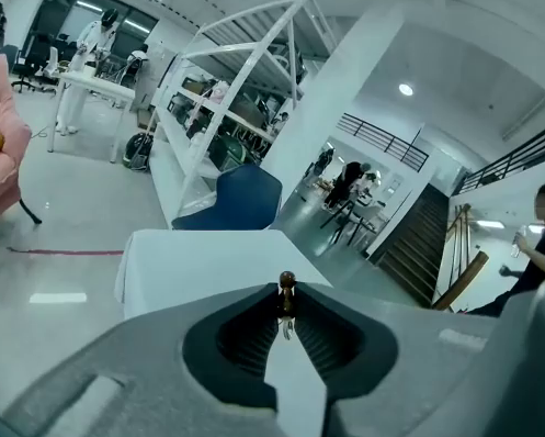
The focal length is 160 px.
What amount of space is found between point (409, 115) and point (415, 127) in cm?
53.0

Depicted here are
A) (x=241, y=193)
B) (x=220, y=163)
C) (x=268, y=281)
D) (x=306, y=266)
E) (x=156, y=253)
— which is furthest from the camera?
(x=220, y=163)

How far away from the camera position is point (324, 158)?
17.603 ft

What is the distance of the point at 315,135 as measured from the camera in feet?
3.466

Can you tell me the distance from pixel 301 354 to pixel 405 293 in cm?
277.7

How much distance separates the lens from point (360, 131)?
5.432 m

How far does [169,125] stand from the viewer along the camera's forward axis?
148.6cm

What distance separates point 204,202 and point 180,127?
3.785 ft

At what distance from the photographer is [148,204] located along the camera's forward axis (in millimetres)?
1380

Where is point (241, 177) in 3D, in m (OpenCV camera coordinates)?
(-0.201, -0.264, 1.043)

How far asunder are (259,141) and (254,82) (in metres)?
0.732

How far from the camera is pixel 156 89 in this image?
3.180 meters

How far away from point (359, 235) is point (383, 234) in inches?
16.27

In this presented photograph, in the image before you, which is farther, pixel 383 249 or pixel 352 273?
pixel 383 249

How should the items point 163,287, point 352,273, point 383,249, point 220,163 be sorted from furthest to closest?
1. point 383,249
2. point 352,273
3. point 220,163
4. point 163,287

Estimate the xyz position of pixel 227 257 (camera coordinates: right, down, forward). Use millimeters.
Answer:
(-142, 123, 515)

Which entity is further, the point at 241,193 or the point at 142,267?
the point at 241,193

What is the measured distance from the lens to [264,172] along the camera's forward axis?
3.528 feet

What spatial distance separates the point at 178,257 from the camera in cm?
41.3

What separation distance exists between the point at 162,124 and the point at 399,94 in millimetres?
7639

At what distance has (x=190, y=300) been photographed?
34.5cm

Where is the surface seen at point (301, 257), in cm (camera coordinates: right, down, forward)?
(12.9, 18.1, 75.0)

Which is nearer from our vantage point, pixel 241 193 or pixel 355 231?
pixel 241 193
